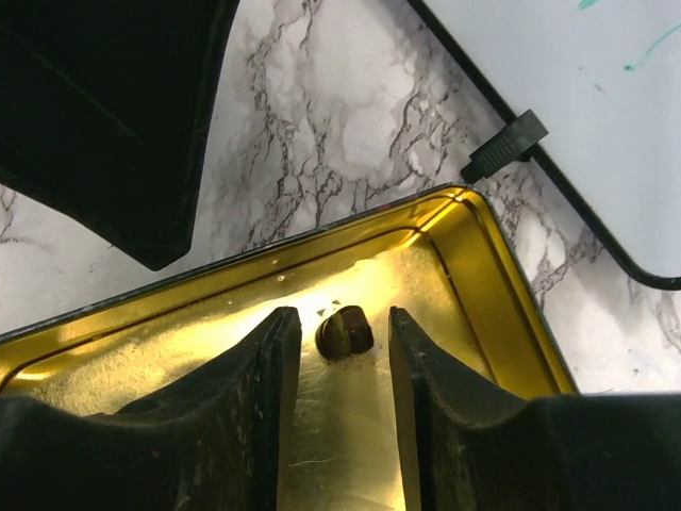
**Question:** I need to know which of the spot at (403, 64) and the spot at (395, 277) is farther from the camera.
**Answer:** the spot at (403, 64)

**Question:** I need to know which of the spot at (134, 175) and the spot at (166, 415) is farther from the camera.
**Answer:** the spot at (134, 175)

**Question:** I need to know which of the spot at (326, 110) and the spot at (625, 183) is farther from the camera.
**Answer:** the spot at (326, 110)

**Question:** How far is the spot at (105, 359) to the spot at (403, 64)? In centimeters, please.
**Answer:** 18.3 cm

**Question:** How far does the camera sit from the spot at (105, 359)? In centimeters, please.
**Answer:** 16.7 cm

